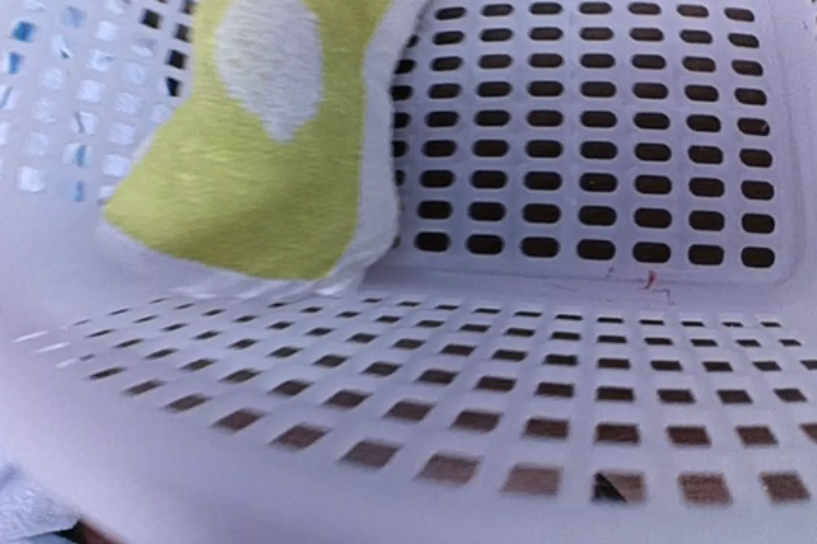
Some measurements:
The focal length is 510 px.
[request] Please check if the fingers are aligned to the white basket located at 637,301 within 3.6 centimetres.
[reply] No
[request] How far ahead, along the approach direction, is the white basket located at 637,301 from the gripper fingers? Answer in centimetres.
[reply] Looks like 5.1 centimetres.
